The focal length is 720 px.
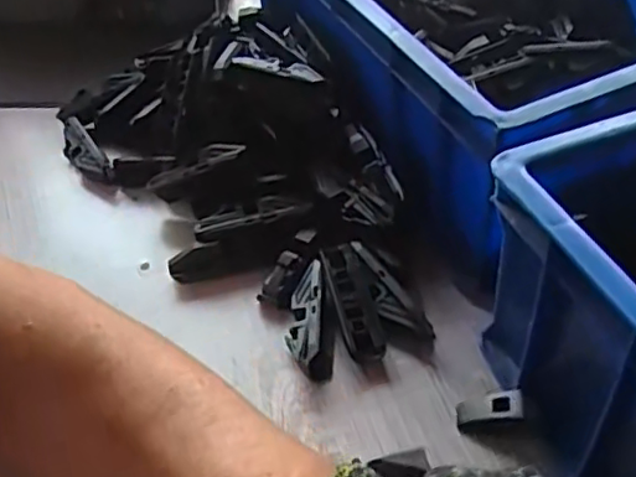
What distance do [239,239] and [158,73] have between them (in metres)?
0.157

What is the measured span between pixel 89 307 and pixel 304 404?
124 millimetres

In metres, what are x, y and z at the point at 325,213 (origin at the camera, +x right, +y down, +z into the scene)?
(0.004, -0.015, 0.433)

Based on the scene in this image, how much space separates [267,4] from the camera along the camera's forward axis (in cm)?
54.6

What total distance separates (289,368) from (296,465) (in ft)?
0.339

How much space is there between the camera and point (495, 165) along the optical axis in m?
0.305

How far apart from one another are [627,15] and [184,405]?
0.442m

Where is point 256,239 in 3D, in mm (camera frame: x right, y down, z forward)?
(-38, 1, 431)

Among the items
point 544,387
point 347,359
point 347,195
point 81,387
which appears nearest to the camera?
point 81,387

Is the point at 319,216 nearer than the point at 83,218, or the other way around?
the point at 319,216

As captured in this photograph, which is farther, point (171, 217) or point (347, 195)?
point (171, 217)

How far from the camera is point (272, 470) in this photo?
0.285 metres

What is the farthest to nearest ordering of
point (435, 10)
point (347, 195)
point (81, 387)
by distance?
point (435, 10) > point (347, 195) > point (81, 387)

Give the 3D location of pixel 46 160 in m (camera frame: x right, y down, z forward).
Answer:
(-0.205, -0.059, 0.530)

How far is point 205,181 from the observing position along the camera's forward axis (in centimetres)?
45.9

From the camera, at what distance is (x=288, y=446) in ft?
0.978

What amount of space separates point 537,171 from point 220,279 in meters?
0.207

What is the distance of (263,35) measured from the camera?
0.479m

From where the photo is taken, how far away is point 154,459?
0.292 meters

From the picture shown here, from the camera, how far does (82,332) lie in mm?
310

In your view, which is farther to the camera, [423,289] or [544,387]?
[423,289]

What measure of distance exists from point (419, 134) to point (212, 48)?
0.169 m

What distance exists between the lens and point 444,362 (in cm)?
38.7
